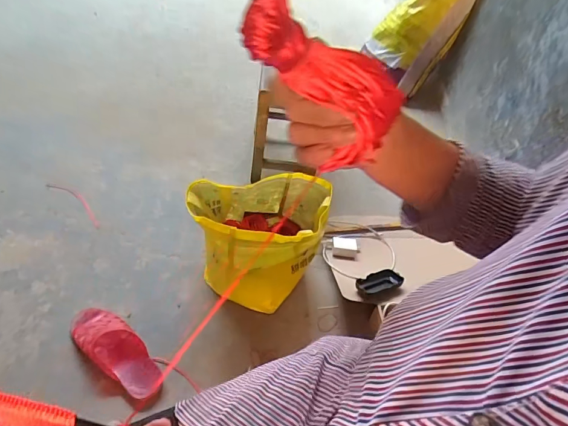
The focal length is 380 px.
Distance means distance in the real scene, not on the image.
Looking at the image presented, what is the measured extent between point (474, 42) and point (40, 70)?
1553 millimetres

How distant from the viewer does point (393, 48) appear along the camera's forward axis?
1340mm

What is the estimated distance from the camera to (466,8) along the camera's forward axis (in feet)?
4.231

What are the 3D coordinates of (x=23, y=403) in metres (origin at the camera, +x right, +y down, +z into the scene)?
(-0.236, 0.173, 0.316)

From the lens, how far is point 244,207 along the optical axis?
2.903ft

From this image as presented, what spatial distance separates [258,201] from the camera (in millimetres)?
846

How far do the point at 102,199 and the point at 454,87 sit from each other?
1.219 metres

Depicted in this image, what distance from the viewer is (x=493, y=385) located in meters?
0.208

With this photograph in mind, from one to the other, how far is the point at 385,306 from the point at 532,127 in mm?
581

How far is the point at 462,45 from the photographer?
1.346 m

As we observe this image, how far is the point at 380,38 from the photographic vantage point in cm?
137.9

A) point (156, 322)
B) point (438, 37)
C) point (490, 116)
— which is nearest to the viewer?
point (156, 322)

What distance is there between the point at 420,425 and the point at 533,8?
114.4 centimetres

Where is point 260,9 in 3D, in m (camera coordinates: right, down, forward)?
(-0.017, -0.131, 0.249)

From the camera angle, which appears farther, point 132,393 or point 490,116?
point 490,116

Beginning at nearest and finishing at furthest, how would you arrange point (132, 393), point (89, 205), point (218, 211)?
point (132, 393) < point (218, 211) < point (89, 205)

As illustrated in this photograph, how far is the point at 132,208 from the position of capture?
97.5 centimetres

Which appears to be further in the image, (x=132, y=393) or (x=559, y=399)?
(x=132, y=393)

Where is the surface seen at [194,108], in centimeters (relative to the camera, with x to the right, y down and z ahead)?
(-34.3, -39.2, 142.4)

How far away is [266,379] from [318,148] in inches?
9.29

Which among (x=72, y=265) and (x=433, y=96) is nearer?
(x=72, y=265)

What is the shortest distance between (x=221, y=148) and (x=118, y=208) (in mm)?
363

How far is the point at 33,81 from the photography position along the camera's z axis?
1423 mm
